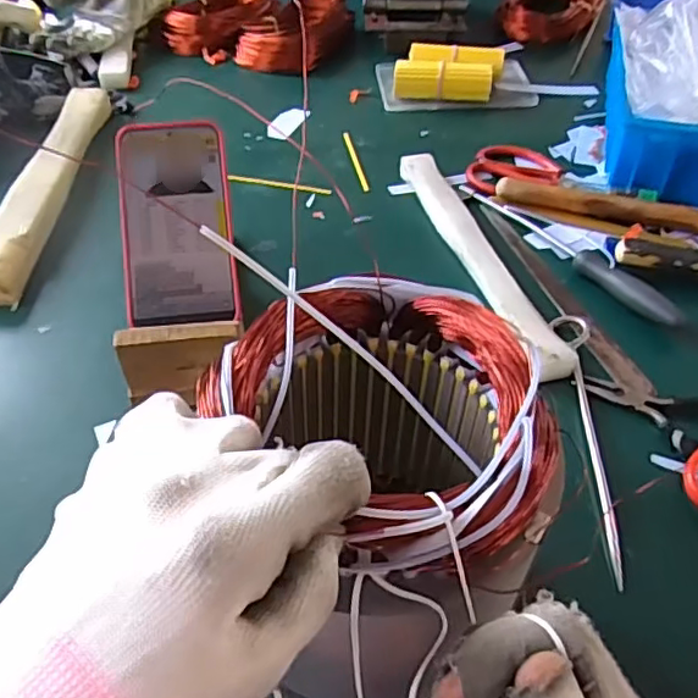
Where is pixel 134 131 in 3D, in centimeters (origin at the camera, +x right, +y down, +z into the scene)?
(-16.3, -16.6, 52.6)

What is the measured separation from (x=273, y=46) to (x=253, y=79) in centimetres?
5.1

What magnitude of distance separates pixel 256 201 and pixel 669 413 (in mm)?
403

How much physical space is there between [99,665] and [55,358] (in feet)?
1.31

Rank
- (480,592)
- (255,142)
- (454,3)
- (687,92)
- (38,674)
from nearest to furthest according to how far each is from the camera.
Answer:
(38,674), (480,592), (687,92), (255,142), (454,3)

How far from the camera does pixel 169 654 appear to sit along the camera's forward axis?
0.17m

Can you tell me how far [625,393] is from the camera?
19.24 inches

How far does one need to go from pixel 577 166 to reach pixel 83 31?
1.967 feet

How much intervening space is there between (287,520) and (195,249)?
1.201 feet

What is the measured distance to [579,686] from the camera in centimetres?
19.7

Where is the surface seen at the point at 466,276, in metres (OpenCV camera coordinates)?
(0.099, -0.061, 0.584)

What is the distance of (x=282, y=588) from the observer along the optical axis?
7.86 inches

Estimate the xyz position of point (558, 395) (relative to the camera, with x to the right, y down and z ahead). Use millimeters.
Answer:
(149, 33, 495)

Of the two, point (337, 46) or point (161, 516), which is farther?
point (337, 46)

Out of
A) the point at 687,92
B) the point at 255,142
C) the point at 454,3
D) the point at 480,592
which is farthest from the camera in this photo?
the point at 454,3

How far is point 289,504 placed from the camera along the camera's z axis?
18.3cm

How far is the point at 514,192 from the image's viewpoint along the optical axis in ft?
2.14

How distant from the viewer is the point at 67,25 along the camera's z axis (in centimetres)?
84.4

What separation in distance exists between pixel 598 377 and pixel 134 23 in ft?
2.38

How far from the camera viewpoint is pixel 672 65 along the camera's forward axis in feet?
1.98

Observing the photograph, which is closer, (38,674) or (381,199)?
(38,674)

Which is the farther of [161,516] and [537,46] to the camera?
[537,46]

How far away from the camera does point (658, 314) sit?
52.9 centimetres
